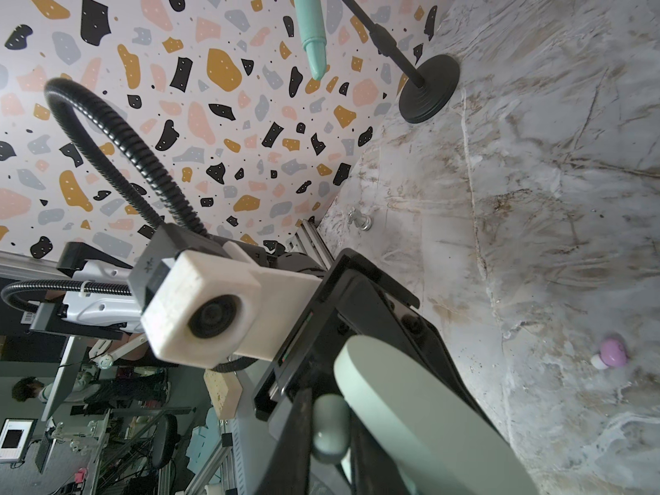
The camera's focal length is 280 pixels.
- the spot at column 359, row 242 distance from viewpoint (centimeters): 54
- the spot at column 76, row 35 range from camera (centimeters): 43
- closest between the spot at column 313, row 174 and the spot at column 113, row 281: spot at column 113, row 281
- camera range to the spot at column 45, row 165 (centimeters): 49
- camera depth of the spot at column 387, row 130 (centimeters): 57
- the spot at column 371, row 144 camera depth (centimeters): 60
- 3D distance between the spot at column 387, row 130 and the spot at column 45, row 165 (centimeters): 63
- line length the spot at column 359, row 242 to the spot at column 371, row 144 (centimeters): 21
